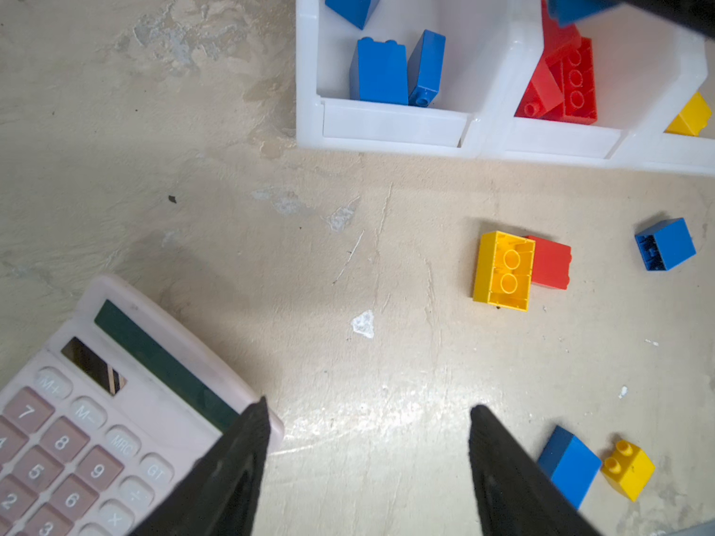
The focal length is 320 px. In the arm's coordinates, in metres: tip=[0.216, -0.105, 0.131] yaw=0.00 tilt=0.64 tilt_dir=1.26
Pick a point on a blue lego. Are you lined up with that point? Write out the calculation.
Blue lego: at (665, 243)
Going straight down, the gripper lands at: (324, 352)
Error right in the image ~ 0.281 m
Error up in the image ~ 0.074 m
Image right, in the arm's axes = (cos(yaw), sin(yaw)) = (cos(0.00), sin(0.00)) = (1.000, 0.000)
Image up, in the arm's axes = (-sin(yaw), cos(yaw)) = (0.000, 1.000)
Move = error right * image right + error up * image up = 0.281 * (1.000, 0.000) + 0.074 * (0.000, 1.000) = (0.281, 0.074) m
Target = tip + move = (0.216, -0.105) + (0.281, 0.074) = (0.497, -0.031) m
Length of the move = sqrt(0.281**2 + 0.074**2) = 0.291 m
Lined up (within 0.02 m)? 0.291 >= 0.02, so no
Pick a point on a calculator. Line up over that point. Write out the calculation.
Calculator: at (84, 442)
Going straight down, the gripper lands at: (324, 352)
Error right in the image ~ -0.120 m
Error up in the image ~ -0.033 m
Image right, in the arm's axes = (cos(yaw), sin(yaw)) = (cos(0.00), sin(0.00)) = (1.000, 0.000)
Image up, in the arm's axes = (-sin(yaw), cos(yaw)) = (0.000, 1.000)
Move = error right * image right + error up * image up = -0.120 * (1.000, 0.000) + (-0.033) * (0.000, 1.000) = (-0.120, -0.033) m
Target = tip + move = (0.216, -0.105) + (-0.120, -0.033) = (0.096, -0.138) m
Length of the move = sqrt((-0.120)**2 + (-0.033)**2) = 0.124 m
Lined up to begin with (within 0.02 m)? 0.124 >= 0.02, so no
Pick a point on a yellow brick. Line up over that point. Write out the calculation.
Yellow brick: at (507, 250)
Going straight down, the gripper lands at: (324, 352)
Error right in the image ~ 0.125 m
Error up in the image ~ 0.064 m
Image right, in the arm's axes = (cos(yaw), sin(yaw)) = (cos(0.00), sin(0.00)) = (1.000, 0.000)
Image up, in the arm's axes = (-sin(yaw), cos(yaw)) = (0.000, 1.000)
Move = error right * image right + error up * image up = 0.125 * (1.000, 0.000) + 0.064 * (0.000, 1.000) = (0.125, 0.064) m
Target = tip + move = (0.216, -0.105) + (0.125, 0.064) = (0.341, -0.041) m
Length of the move = sqrt(0.125**2 + 0.064**2) = 0.140 m
Lined up to begin with (within 0.02 m)? 0.140 >= 0.02, so no
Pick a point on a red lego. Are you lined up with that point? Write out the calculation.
Red lego: at (551, 253)
Going straight down, the gripper lands at: (324, 352)
Error right in the image ~ 0.168 m
Error up in the image ~ 0.064 m
Image right, in the arm's axes = (cos(yaw), sin(yaw)) = (cos(0.00), sin(0.00)) = (1.000, 0.000)
Image up, in the arm's axes = (-sin(yaw), cos(yaw)) = (0.000, 1.000)
Move = error right * image right + error up * image up = 0.168 * (1.000, 0.000) + 0.064 * (0.000, 1.000) = (0.168, 0.064) m
Target = tip + move = (0.216, -0.105) + (0.168, 0.064) = (0.384, -0.041) m
Length of the move = sqrt(0.168**2 + 0.064**2) = 0.180 m
Lined up (within 0.02 m)? 0.180 >= 0.02, so no
